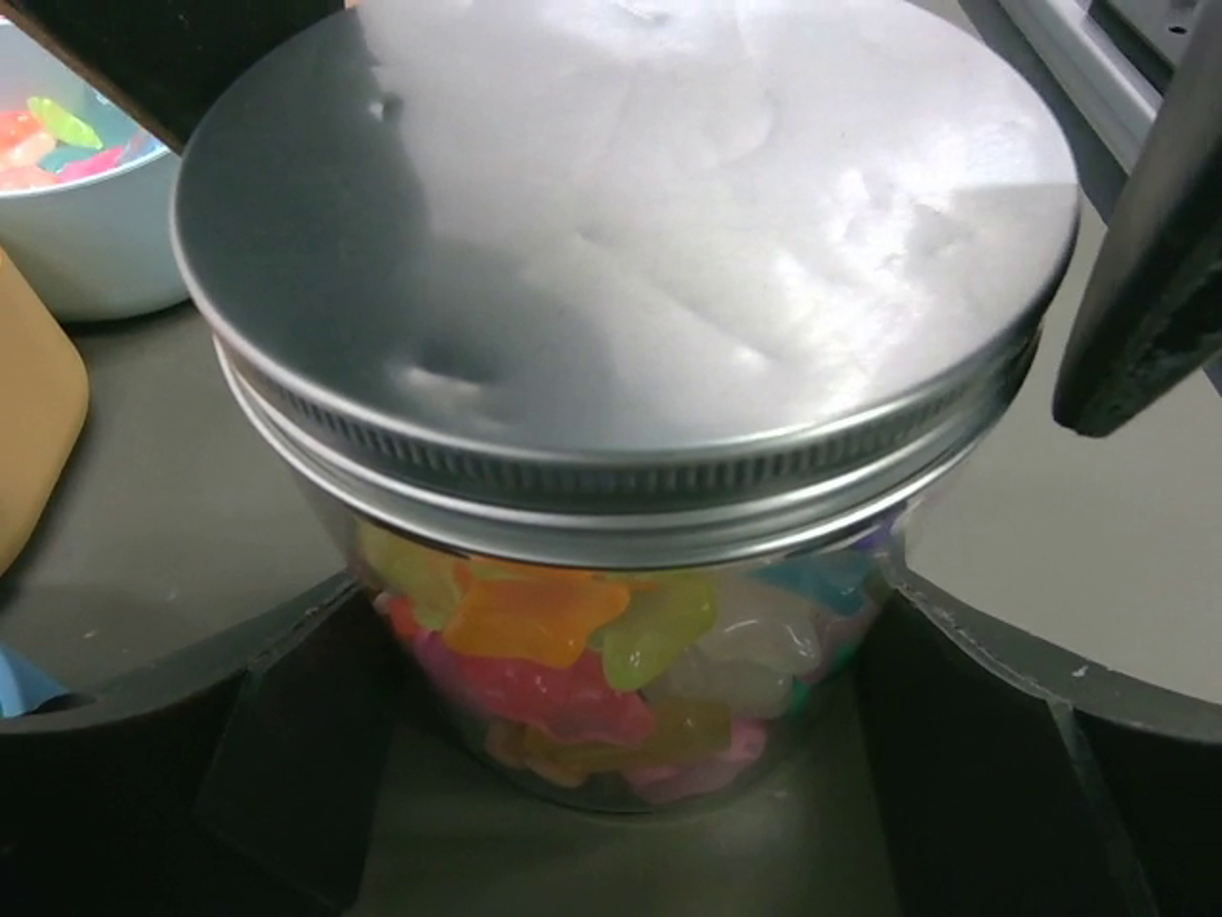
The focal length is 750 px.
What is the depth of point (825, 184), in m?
0.064
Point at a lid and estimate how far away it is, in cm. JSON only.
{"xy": [604, 276], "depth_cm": 5.9}
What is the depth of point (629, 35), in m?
0.078
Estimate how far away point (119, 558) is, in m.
0.160
